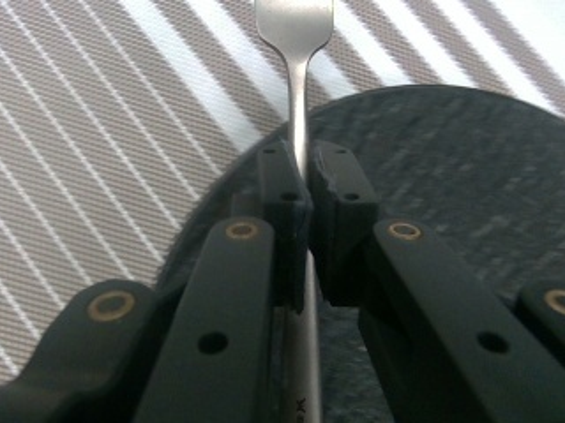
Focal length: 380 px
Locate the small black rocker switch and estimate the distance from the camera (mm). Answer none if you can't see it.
none
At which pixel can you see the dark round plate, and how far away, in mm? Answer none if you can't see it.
(474,177), 144 mm
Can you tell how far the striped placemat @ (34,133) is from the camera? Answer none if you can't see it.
144 mm.
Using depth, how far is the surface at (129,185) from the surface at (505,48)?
173 mm.
